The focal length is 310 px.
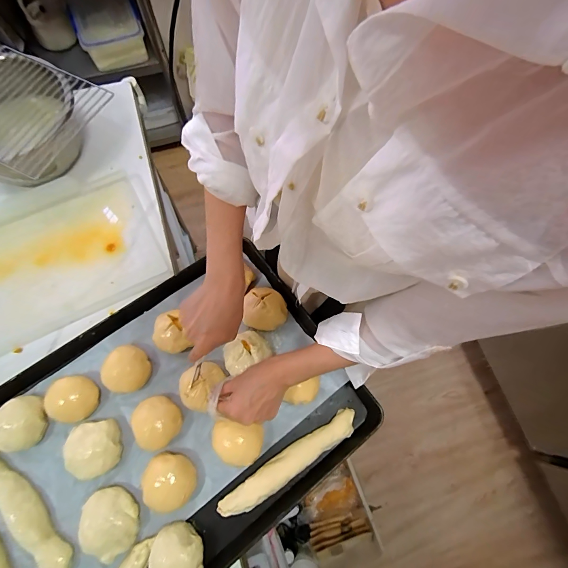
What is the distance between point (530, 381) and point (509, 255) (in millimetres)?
1222

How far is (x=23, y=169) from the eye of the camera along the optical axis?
1.676 feet

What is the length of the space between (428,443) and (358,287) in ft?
4.134

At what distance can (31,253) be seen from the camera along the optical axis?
0.569 meters

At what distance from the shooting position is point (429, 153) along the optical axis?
0.165m

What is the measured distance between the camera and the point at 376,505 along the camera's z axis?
118.9cm

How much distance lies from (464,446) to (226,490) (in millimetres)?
1212

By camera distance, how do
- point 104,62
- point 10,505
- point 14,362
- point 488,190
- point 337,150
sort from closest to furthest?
point 488,190, point 337,150, point 10,505, point 14,362, point 104,62

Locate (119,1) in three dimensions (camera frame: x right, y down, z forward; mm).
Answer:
(-628, -1080, 1191)

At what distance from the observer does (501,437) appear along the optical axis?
1280 mm

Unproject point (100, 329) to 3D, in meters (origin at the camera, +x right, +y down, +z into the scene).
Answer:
(-0.304, 0.076, 0.516)

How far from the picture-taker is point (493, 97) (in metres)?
0.136

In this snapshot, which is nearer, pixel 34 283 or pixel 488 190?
pixel 488 190

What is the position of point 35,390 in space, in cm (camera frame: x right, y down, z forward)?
(-39.7, 17.0, 49.8)

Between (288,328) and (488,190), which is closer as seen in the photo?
(488,190)

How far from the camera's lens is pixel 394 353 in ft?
1.217

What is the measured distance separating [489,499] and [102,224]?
1638mm

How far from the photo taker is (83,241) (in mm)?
588

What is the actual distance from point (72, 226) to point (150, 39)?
95.5 cm

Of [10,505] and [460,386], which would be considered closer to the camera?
[10,505]

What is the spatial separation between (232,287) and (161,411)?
24.2 centimetres

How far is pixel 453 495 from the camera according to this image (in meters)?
1.240

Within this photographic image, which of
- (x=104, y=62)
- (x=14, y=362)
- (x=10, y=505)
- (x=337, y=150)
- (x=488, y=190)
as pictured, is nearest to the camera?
(x=488, y=190)
